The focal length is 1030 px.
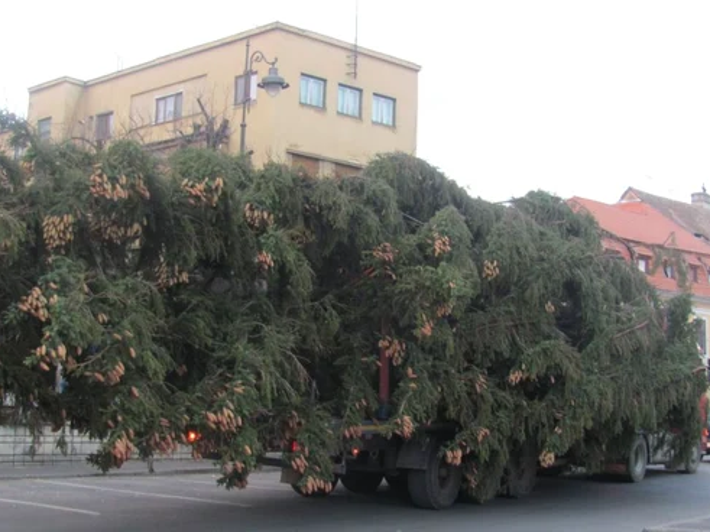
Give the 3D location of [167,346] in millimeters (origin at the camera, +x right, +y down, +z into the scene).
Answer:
(-1776, 758, 9677)

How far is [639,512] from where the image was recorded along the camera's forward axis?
14.7 metres

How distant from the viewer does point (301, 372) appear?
33.8 feet

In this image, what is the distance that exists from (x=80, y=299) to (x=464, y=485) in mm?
7422

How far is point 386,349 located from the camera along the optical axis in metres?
11.6

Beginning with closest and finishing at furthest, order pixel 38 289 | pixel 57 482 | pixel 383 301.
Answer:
pixel 38 289
pixel 383 301
pixel 57 482

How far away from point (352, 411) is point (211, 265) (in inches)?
95.3

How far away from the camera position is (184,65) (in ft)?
109

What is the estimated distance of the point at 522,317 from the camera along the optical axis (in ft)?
42.2

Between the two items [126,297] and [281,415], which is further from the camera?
[281,415]

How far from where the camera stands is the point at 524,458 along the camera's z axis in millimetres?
14564

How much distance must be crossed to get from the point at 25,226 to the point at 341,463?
18.5ft

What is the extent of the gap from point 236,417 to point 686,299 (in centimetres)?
845

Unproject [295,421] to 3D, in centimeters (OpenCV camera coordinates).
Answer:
(-60, 157, 1039)

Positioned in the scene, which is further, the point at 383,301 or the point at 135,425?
the point at 383,301

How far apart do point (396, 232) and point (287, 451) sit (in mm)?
2799

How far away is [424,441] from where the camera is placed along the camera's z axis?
42.4 ft

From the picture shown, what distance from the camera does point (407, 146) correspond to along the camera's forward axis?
3535cm

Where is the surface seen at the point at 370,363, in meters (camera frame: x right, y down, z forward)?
(0.18, 1.10, 11.59)

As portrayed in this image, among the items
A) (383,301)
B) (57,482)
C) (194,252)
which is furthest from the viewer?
(57,482)

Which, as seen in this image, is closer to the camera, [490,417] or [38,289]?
[38,289]

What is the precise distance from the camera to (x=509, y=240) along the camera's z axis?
12.6 metres

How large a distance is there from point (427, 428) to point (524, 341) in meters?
1.61
